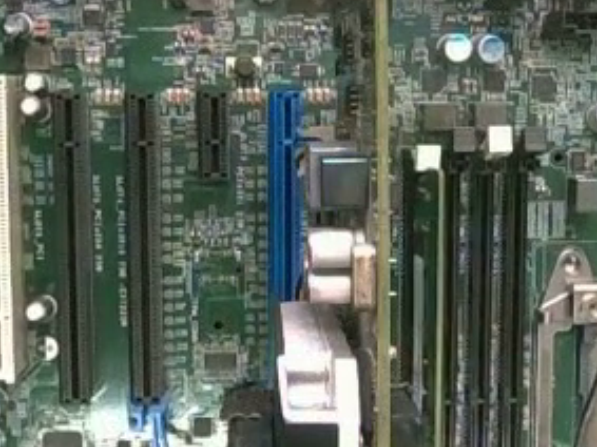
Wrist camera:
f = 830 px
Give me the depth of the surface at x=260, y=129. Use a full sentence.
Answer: The surface at x=260, y=129 appears at a camera distance of 24.2 cm.
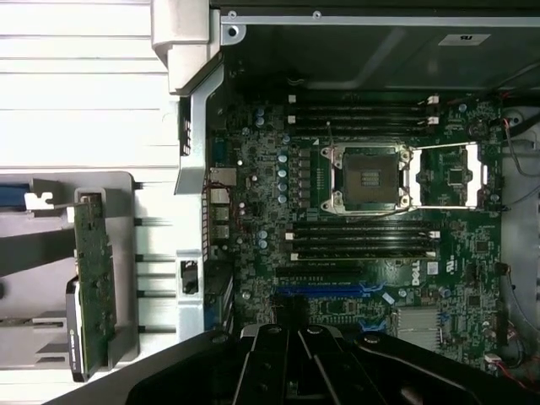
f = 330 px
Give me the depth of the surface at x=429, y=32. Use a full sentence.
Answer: The surface at x=429, y=32 appears at a camera distance of 21.6 cm.
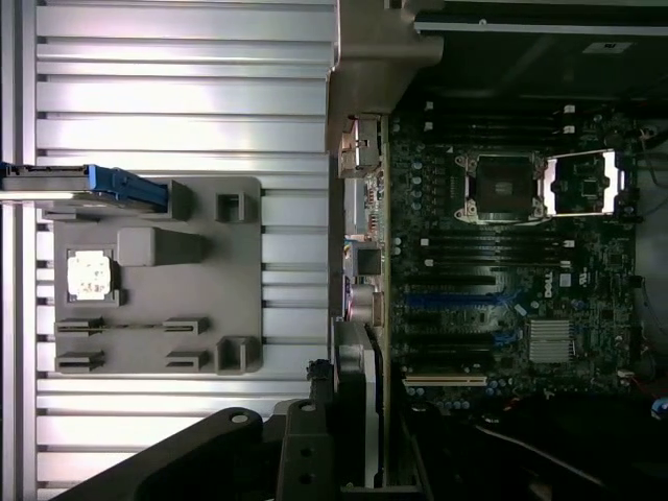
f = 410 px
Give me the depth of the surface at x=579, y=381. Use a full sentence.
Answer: The surface at x=579, y=381 appears at a camera distance of 43.1 cm.
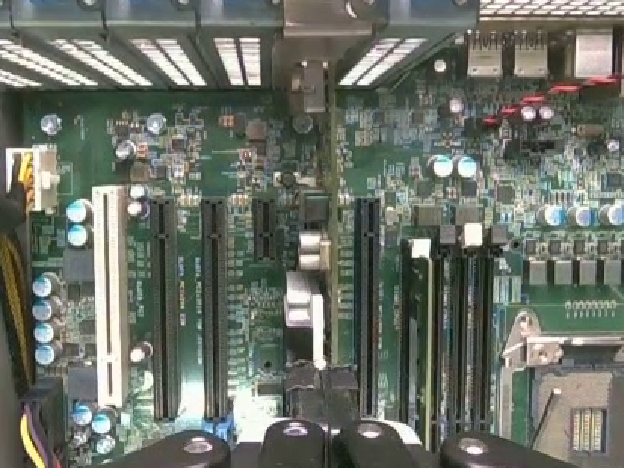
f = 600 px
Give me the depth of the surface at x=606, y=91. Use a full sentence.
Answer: The surface at x=606, y=91 appears at a camera distance of 22.6 cm.
